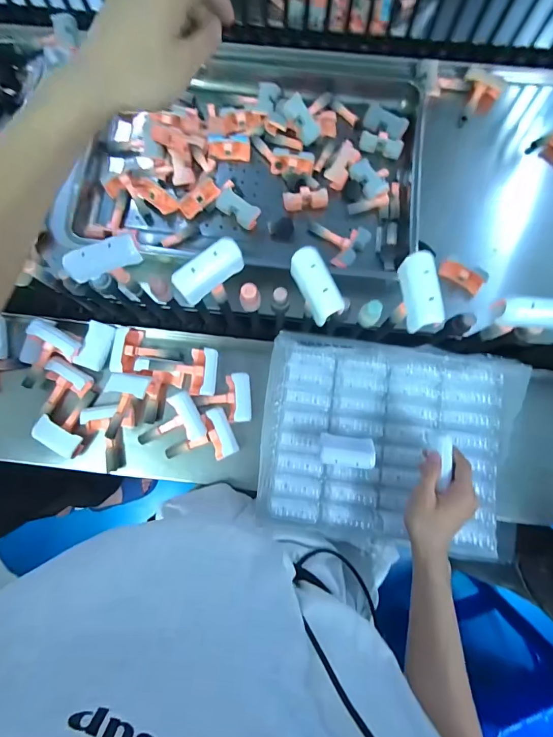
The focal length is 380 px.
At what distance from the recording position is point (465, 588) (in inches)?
52.08

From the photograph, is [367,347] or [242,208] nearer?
[367,347]

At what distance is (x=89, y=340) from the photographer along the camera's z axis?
0.621 metres

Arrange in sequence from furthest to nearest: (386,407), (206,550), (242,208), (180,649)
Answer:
(242,208) > (386,407) > (206,550) > (180,649)

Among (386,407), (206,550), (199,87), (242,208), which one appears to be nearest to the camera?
(206,550)

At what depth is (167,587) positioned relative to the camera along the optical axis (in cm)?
30.9

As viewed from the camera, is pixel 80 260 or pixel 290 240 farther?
pixel 290 240

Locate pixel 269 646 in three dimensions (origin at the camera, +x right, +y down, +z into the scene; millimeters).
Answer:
(-6, 232, 317)

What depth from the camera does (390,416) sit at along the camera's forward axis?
57.6 cm

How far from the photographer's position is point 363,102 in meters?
0.729

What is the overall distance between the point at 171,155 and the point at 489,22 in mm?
636

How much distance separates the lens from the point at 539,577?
31.79 inches

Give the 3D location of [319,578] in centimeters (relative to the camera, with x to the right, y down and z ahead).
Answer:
(5.3, 25.8, 46.8)

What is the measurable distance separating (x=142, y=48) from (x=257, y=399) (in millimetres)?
453

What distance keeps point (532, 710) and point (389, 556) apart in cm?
59.5

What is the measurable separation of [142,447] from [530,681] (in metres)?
1.089

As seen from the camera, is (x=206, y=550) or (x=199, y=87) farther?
(x=199, y=87)

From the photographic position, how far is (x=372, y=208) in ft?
2.265

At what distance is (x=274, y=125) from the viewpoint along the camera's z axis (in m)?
0.698

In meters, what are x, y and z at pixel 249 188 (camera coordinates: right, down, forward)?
(-0.050, -0.331, 0.701)

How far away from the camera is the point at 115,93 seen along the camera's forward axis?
263 mm

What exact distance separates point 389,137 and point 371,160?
0.054 metres

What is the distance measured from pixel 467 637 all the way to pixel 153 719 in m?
1.452
